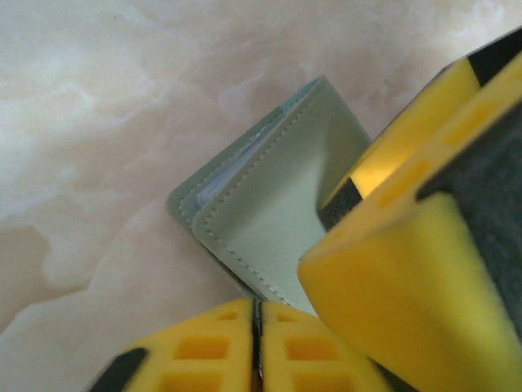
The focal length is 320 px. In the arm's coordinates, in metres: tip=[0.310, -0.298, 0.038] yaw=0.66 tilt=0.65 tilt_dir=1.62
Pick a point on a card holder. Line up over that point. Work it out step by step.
Card holder: at (249, 206)
Where the gripper would land: (232, 298)
Gap right in the image ≈ -0.003 m
Gap up in the image ≈ 0.032 m
Image right, in the arm's axes = (cos(yaw), sin(yaw)) = (cos(0.66), sin(0.66)) = (0.790, 0.613)
Image up, in the arm's axes = (-sin(yaw), cos(yaw)) = (-0.613, 0.790)
Move = gap right * image right + gap up * image up = -0.003 * (0.790, 0.613) + 0.032 * (-0.613, 0.790) = (-0.022, 0.023) m
New position = tip + move = (0.310, -0.298) + (-0.022, 0.023) = (0.288, -0.275) m
Distance to move = sqrt((-0.022)^2 + 0.023^2) = 0.032 m
Lined up before the move (within 0.02 m)? 0.032 >= 0.02, so no
